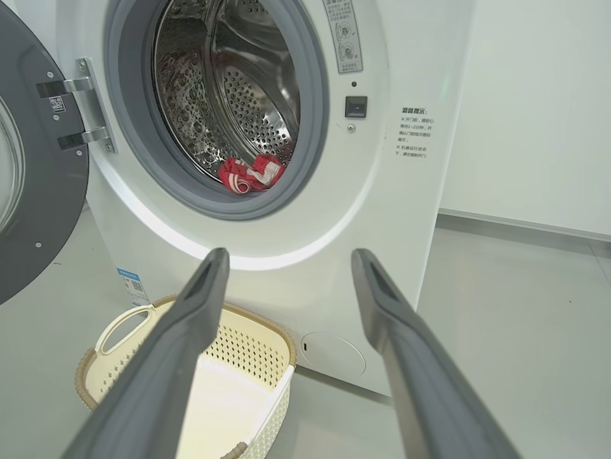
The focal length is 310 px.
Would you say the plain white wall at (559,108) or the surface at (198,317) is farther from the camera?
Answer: From the camera's viewpoint, the farther of the plain white wall at (559,108) and the surface at (198,317) is the plain white wall at (559,108).
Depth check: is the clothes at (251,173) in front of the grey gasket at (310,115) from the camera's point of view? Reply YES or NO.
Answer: NO
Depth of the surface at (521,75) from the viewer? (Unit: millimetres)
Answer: The camera is separated from the surface at (521,75) by 767mm.
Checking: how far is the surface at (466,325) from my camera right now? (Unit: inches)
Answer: In camera coordinates, the surface at (466,325) has a depth of 26.9in.
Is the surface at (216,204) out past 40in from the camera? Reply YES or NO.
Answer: NO
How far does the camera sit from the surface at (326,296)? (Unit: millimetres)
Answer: The surface at (326,296) lies at roughly 452mm from the camera.
